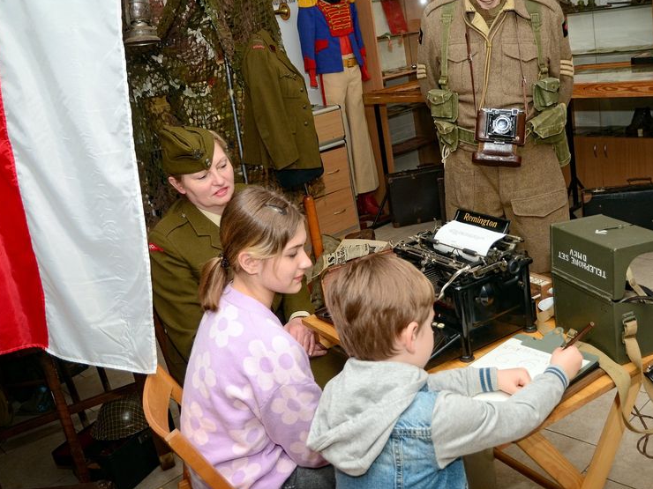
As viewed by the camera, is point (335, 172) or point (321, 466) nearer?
point (321, 466)

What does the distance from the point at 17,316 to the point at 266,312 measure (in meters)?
0.81

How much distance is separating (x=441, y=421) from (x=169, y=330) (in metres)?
1.32

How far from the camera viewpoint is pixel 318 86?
5492 millimetres

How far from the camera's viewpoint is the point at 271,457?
1.72 metres

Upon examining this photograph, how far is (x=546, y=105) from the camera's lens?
2859 millimetres

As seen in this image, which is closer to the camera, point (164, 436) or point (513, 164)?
point (164, 436)

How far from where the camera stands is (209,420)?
1692 millimetres

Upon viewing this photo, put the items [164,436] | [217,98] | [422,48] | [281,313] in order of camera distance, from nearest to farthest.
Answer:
1. [164,436]
2. [281,313]
3. [422,48]
4. [217,98]

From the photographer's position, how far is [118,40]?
5.16 feet

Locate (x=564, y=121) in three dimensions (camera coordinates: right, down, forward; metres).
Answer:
(0.97, -0.50, 2.88)

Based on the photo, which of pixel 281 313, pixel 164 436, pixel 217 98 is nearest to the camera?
pixel 164 436

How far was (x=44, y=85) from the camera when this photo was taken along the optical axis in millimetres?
1716

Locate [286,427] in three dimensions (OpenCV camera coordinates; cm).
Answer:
(-9, 42, 166)

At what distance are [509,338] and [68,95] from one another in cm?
121

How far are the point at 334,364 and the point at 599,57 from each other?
160 inches

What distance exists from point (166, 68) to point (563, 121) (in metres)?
2.44

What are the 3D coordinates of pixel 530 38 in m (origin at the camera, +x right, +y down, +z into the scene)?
(0.82, -0.83, 2.82)

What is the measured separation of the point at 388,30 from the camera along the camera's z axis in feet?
18.8

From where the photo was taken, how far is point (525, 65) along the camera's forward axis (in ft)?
9.34

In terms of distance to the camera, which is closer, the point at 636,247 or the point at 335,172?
the point at 636,247

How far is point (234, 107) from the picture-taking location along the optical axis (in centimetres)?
458

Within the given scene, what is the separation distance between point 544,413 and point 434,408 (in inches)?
9.9
